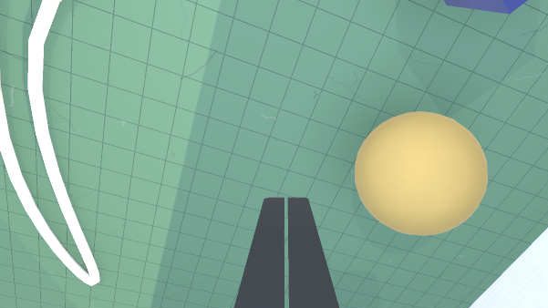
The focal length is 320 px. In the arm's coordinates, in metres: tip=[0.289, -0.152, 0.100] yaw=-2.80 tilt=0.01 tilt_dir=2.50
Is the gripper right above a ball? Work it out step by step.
Ball: pixel (421, 173)
Spot straight below the gripper: (284, 103)
Offset right in the image ≈ 0.061 m
Offset up in the image ≈ -0.012 m
Image right, in the arm's axes = (cos(yaw), sin(yaw)) = (cos(-2.80), sin(-2.80)) = (-0.942, -0.335)
Image up, in the arm's axes = (-sin(yaw), cos(yaw)) = (0.335, -0.942)
Move = offset right * image right + offset up * image up = 0.061 * (-0.942, -0.335) + (-0.012) * (0.335, -0.942) = (-0.061, -0.009) m
New position = tip + move = (0.289, -0.152) + (-0.061, -0.009) = (0.228, -0.161) m
Length of the move = sqrt((-0.061)^2 + (-0.009)^2) = 0.062 m
Lined up (within 0.02 m)? 0.062 >= 0.02, so no
